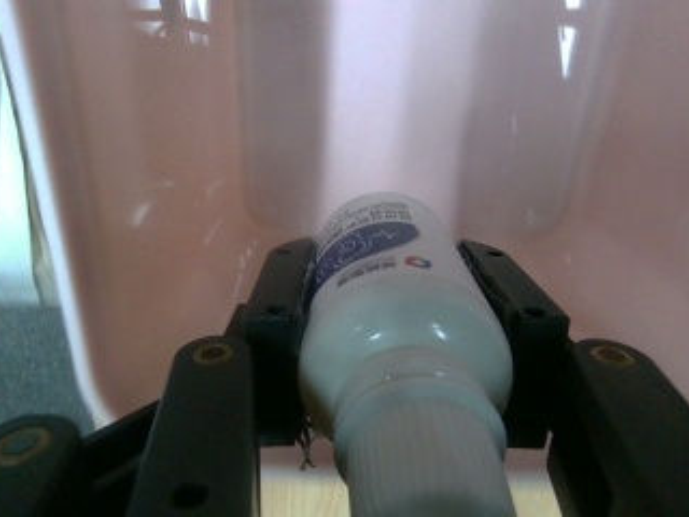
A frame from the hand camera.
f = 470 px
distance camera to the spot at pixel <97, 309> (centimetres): 12.4
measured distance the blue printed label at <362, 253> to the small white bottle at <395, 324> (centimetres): 1.9
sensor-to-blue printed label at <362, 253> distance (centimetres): 8.4
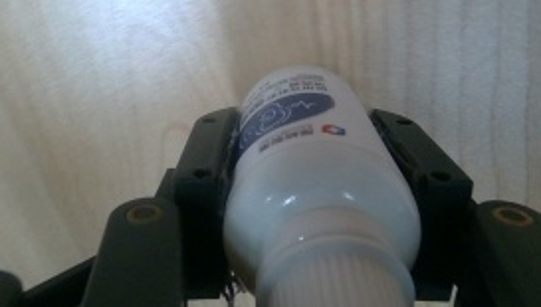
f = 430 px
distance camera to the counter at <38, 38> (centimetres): 11.0
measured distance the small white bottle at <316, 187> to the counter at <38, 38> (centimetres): 8.8
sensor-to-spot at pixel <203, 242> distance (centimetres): 7.8
